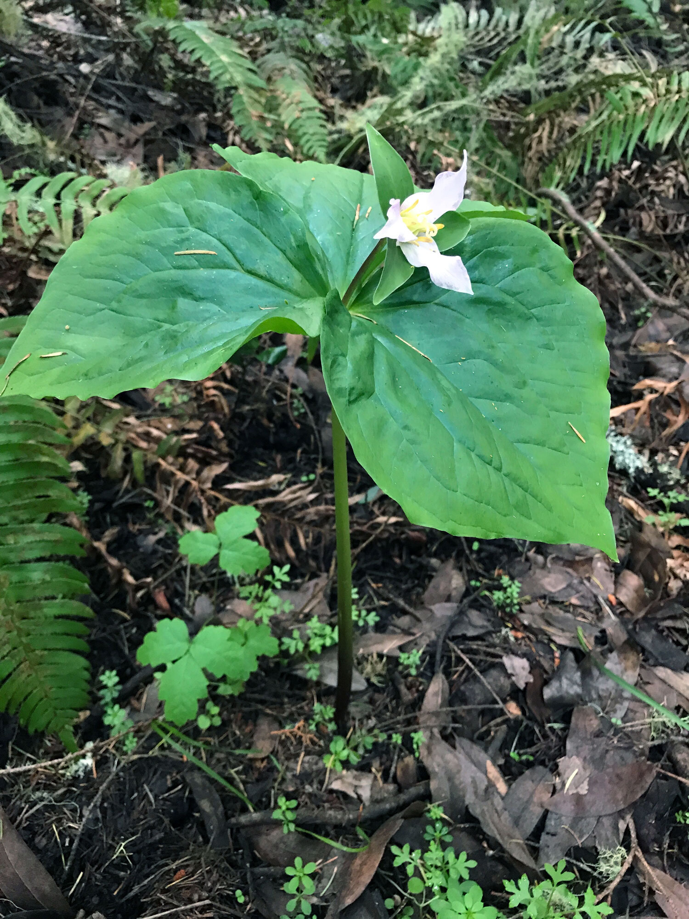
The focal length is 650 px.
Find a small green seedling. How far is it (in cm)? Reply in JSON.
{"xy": [202, 660], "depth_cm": 39.9}
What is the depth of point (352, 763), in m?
0.420
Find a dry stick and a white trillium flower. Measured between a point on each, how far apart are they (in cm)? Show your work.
Dry stick: pixel (337, 815), depth ≈ 39.4 cm
White trillium flower: pixel (424, 229), depth ≈ 30.1 cm
Gap across the image ≈ 32.6 cm
Depth gap = 39.4 - 30.1 = 9.3 cm
Distance = sqrt(gap across the image^2 + depth gap^2) = sqrt(32.6^2 + 9.3^2) = 33.9 cm
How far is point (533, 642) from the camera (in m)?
0.475
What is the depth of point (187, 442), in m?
0.526
